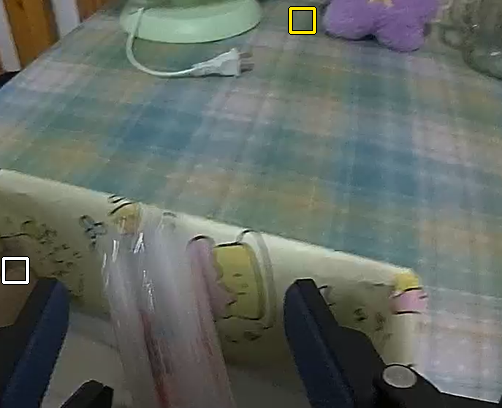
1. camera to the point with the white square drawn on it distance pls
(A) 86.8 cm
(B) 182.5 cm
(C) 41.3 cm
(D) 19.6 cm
(D)
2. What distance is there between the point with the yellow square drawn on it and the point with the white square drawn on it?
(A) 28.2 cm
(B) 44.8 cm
(B)
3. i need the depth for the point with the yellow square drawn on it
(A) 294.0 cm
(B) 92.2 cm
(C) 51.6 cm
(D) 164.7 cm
(C)
